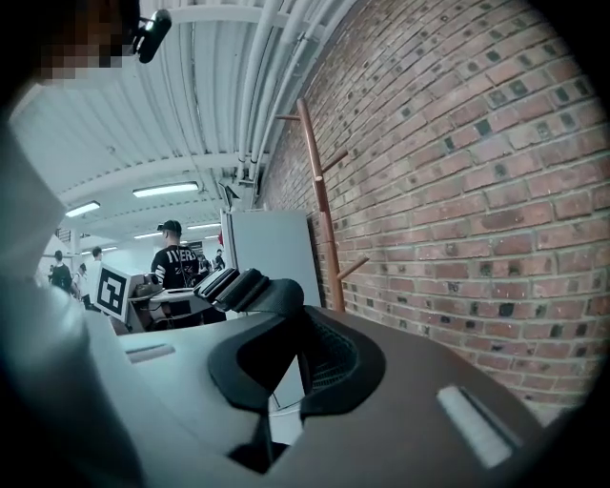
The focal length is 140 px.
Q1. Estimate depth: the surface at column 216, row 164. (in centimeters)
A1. ~193.4 cm

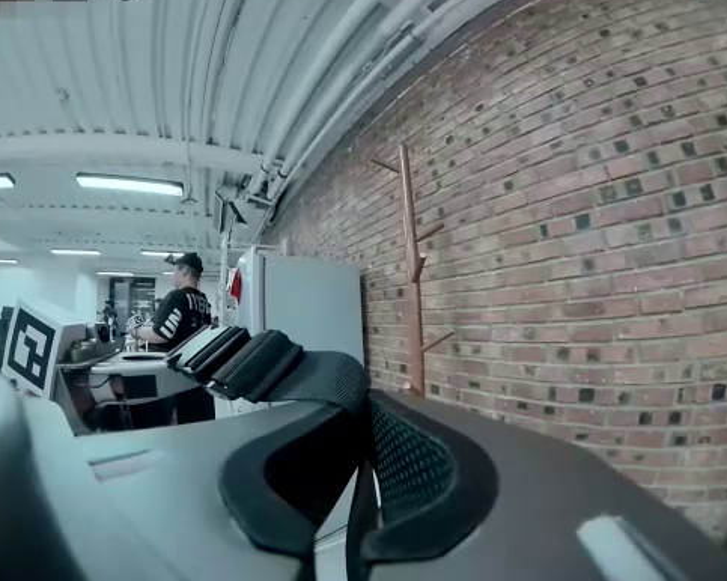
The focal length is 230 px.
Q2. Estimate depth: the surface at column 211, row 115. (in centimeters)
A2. ~149.5 cm

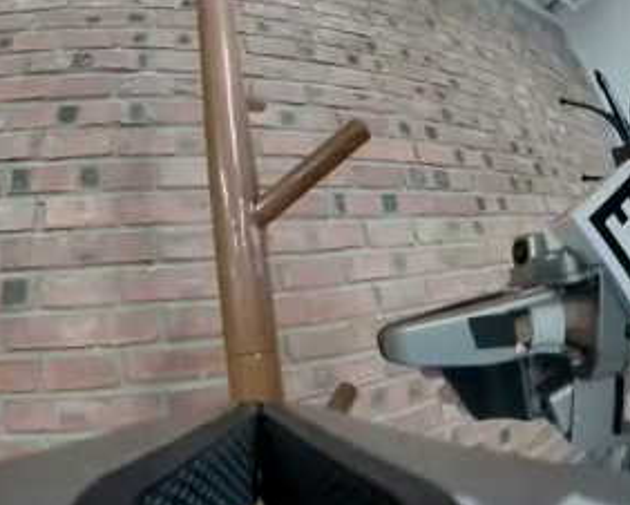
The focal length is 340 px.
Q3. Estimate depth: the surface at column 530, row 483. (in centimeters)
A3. ~5.2 cm

